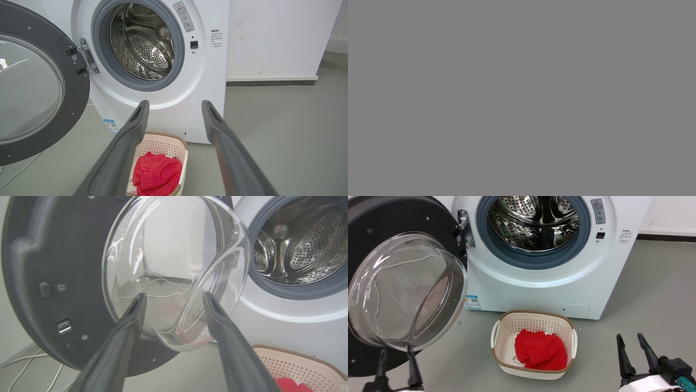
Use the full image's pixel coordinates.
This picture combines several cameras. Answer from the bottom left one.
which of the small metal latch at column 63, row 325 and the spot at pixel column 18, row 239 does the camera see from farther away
small metal latch at column 63, row 325
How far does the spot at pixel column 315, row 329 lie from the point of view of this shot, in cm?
47
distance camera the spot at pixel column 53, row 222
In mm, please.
121
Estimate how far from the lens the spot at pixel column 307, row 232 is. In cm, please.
62
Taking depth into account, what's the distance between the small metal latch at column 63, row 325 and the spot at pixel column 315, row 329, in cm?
68
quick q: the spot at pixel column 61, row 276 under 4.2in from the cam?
no
